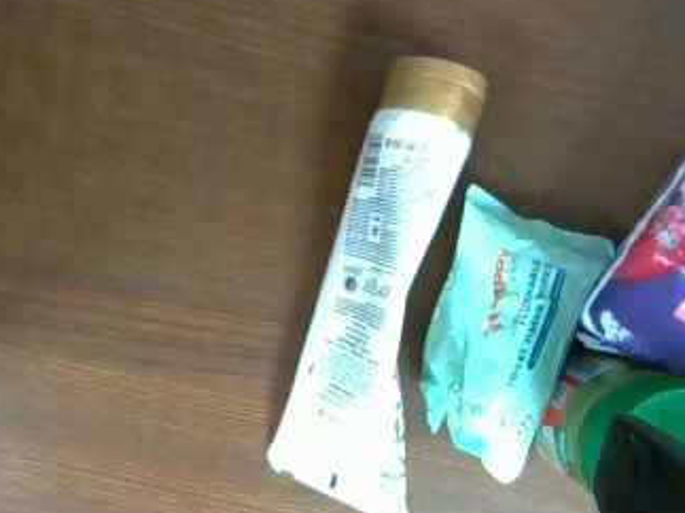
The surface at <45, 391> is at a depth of 345 mm.
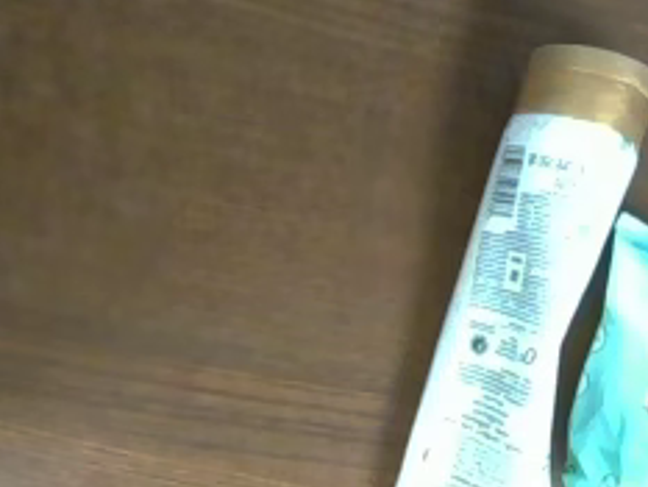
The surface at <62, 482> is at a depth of 355 mm.
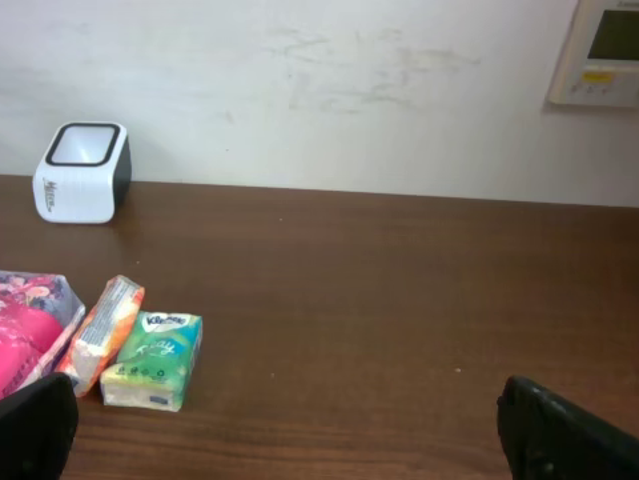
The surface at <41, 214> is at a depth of 478 mm.
